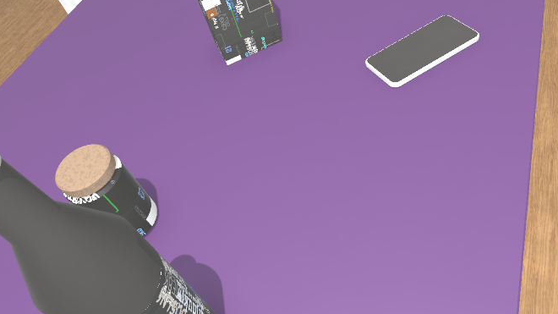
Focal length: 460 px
Prompt: How much extra depth does the phone at (421, 50) have over the bottle at (84, 264)?
1: 12.1 cm
2: 34.7 cm
3: 7.1 cm
4: 20.5 cm
Response: 2

Prompt: What's the as-the-crow-flies distance from the phone at (421, 50) to point (299, 215)?
1: 50.0 cm
2: 28.8 cm
Response: 2

Prompt: Kindly provide the distance between the bottle at (84, 264) and point (194, 161).
1: 19.9 cm
2: 11.9 cm
3: 55.7 cm
4: 33.3 cm
Response: 4

Prompt: Distance of the jar at (105, 186) from the lens?
1: 46.6 cm
2: 23.2 cm
3: 189.1 cm
4: 93.9 cm
Response: 1

Prompt: Estimate, in the real 3D scene, the distance from point (252, 11) to the jar at (105, 186).
1: 49.6 cm
2: 33.7 cm
3: 22.9 cm
Response: 2

Prompt: What depth does the camera see point (252, 11) at?
1: 65.9 cm
2: 43.6 cm
Response: 1

Prompt: Assess if point (299, 215) is at a larger distance from the camera than point (166, 157).
1: Yes
2: No
Response: 2

